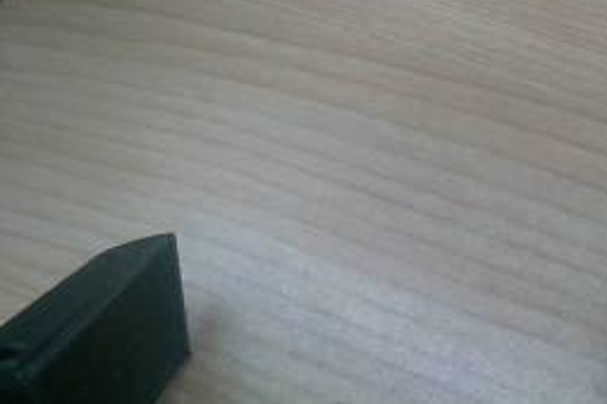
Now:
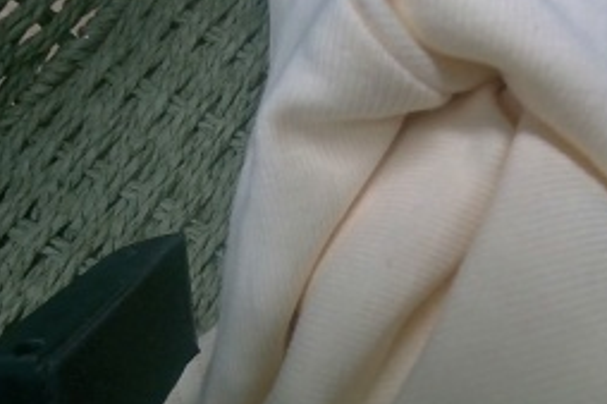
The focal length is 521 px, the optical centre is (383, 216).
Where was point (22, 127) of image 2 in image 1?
out of view
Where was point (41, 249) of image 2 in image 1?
out of view
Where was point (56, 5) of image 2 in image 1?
out of view
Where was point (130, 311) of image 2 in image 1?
on the gripper
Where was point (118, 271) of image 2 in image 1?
on the gripper
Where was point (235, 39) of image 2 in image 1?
out of view
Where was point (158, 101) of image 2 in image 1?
out of view
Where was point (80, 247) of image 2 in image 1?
out of view
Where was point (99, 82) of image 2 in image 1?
out of view
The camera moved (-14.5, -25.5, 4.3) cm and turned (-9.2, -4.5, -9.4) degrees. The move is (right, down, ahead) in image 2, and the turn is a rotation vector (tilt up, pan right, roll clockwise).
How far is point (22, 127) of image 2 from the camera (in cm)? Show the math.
Same point in image 1: out of view, so can't triangulate
Depth by eye ≈ 14.8 cm
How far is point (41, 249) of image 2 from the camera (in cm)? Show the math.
Same point in image 1: out of view, so can't triangulate
Depth by eye ≈ 13.7 cm
